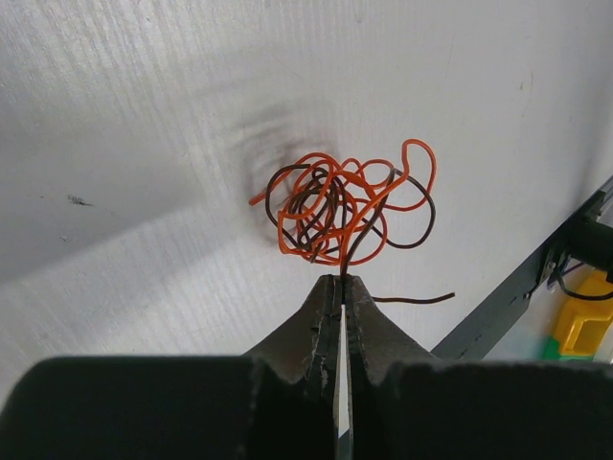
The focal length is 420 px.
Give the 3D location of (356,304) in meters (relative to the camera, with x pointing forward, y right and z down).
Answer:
(0.109, 0.013, 0.020)

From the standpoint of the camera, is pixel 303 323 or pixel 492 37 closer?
pixel 303 323

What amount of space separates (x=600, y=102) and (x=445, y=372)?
536 mm

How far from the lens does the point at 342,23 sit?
178mm

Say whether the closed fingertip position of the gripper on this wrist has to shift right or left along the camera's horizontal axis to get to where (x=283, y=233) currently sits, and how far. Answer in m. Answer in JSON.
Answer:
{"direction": "left", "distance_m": 0.024}

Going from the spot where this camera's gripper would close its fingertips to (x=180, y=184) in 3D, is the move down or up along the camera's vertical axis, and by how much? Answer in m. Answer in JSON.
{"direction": "up", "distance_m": 0.037}

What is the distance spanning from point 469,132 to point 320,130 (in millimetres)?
139

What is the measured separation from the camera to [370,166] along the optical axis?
0.744ft

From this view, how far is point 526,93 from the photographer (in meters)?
0.310

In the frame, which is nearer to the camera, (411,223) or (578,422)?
(578,422)

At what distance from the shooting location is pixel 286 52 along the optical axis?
0.167 m

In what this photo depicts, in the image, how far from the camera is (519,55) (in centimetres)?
28.1

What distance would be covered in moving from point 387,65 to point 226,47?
88 millimetres

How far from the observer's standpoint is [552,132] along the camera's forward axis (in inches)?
14.85

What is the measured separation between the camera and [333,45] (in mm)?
180

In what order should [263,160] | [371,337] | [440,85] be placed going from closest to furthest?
[371,337]
[263,160]
[440,85]

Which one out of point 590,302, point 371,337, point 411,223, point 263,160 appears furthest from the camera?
point 590,302

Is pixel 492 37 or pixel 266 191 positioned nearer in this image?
pixel 266 191

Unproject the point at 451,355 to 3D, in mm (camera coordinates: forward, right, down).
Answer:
(442, 160, 138)

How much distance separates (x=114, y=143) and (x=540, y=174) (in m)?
0.397

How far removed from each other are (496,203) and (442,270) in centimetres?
8.3

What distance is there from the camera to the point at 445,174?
0.922 feet

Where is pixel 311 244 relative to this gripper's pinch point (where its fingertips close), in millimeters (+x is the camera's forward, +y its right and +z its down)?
(54, -11, -13)

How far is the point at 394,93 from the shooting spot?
0.709 ft

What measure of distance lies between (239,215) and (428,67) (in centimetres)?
13.3

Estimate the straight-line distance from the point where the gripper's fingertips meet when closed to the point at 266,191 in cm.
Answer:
6.2

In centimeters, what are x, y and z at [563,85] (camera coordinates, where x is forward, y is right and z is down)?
(35.1, 23.2, -13.0)
